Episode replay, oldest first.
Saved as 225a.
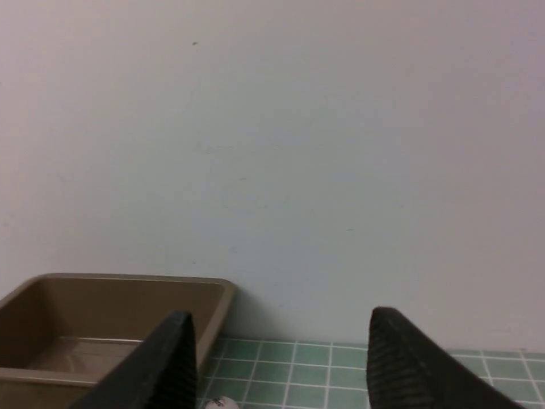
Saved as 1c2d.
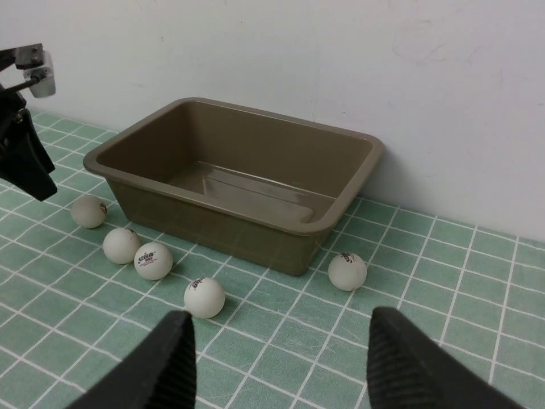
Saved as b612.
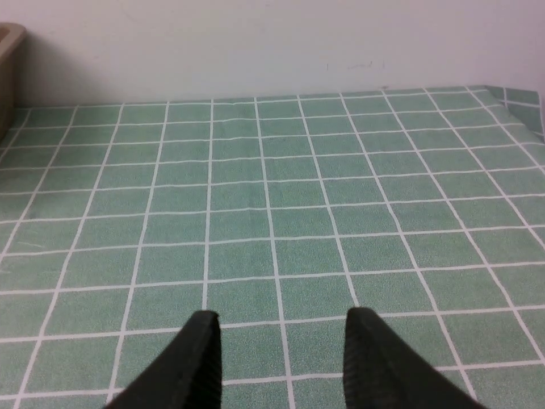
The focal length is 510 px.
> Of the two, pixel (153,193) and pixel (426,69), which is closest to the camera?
pixel (153,193)
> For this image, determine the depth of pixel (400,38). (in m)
approximately 0.572 metres
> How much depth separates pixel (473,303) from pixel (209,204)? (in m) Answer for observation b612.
approximately 0.091 metres
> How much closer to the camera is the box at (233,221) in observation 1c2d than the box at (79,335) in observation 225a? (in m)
0.203 metres
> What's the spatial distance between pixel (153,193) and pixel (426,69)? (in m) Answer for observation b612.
approximately 0.352 metres
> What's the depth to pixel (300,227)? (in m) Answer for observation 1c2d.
approximately 0.495 metres
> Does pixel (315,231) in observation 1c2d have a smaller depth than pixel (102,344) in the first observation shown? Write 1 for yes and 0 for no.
1
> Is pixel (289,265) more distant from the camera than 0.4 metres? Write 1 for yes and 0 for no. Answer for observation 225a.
1
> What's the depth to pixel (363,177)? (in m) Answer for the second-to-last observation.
approximately 0.573 metres
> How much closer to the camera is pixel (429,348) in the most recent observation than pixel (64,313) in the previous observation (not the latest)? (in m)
0.219 metres
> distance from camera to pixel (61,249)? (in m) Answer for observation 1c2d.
approximately 0.607 metres
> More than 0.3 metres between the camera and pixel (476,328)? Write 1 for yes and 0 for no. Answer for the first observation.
1
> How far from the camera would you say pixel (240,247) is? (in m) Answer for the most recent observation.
approximately 0.374 metres
